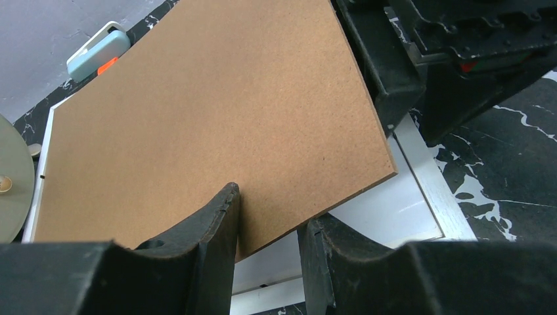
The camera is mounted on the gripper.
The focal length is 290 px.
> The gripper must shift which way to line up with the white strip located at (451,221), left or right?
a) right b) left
a
